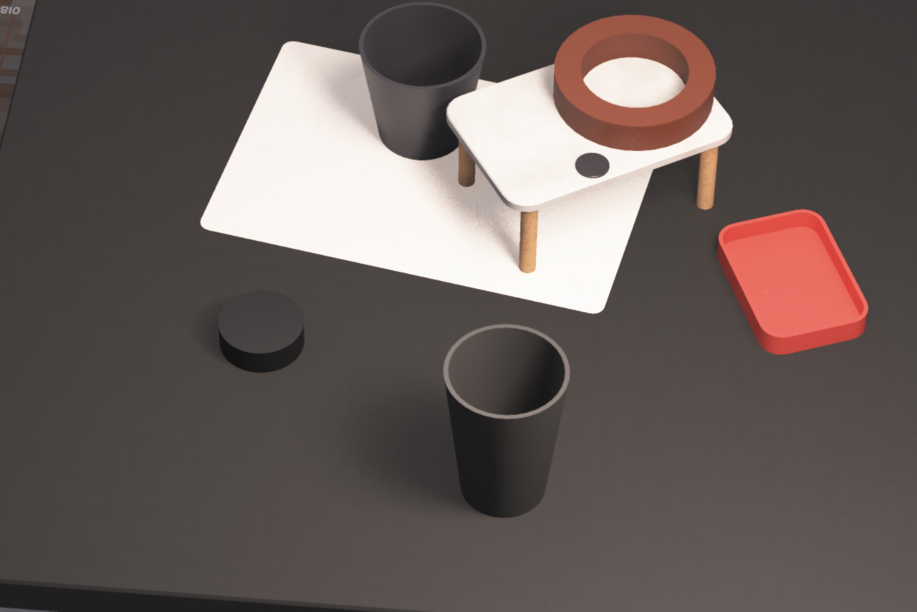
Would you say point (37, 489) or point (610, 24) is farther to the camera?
point (610, 24)

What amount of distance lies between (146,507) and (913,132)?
2.117 ft

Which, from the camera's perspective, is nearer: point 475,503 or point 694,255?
point 475,503

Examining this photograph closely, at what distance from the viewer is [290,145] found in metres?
2.57

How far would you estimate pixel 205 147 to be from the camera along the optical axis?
2.57m

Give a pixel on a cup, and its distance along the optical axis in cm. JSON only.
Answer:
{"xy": [505, 415], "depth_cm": 224.6}

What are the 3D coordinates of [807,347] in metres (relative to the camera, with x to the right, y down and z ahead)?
(0.240, 0.029, 2.439)

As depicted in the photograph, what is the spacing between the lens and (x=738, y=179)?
2.55 m

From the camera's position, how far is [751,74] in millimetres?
2626

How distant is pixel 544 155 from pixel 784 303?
0.644 feet

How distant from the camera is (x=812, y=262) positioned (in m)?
2.49

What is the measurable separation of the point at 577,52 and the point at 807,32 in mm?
242

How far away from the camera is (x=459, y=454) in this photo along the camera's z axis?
2307 mm

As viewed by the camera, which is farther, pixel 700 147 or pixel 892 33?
pixel 892 33

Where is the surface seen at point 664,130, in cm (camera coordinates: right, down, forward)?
(14.2, -12.1, 245.2)

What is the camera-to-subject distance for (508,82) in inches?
98.72

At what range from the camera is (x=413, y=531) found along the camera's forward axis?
2.33 m

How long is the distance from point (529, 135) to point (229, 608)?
0.41 meters
